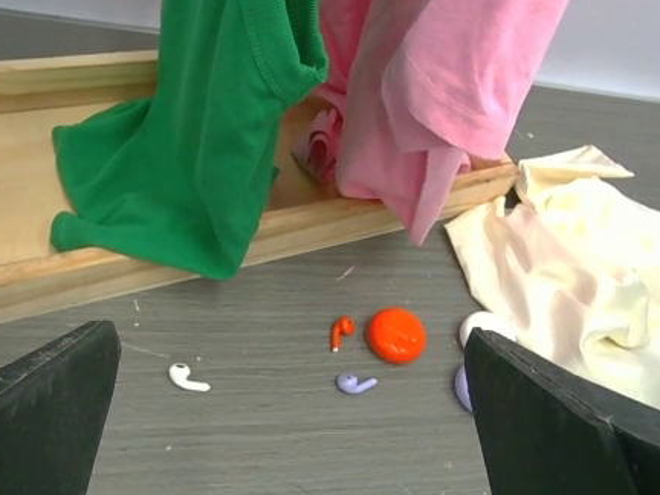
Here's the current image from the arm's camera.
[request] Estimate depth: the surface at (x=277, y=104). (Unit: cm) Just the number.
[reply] 32.5
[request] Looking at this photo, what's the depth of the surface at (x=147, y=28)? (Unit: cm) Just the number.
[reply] 69.9
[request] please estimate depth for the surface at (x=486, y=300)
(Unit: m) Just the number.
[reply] 0.559
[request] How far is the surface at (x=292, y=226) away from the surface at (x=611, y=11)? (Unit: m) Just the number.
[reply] 0.578
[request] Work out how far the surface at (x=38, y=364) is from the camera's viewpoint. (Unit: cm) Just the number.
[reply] 10.6
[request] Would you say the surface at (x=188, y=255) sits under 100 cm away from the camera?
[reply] yes
